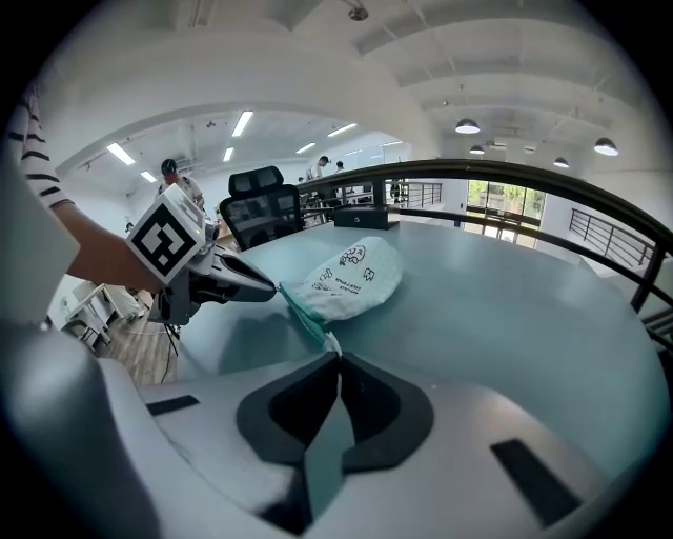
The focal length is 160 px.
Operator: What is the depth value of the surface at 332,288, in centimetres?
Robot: 20.8 centimetres
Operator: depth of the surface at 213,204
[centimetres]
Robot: 398.6 centimetres
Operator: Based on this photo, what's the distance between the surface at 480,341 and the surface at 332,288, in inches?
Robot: 7.8 inches
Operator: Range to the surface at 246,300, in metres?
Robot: 0.202 metres
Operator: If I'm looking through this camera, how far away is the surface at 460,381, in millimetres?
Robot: 114 millimetres
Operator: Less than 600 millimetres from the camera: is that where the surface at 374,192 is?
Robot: No
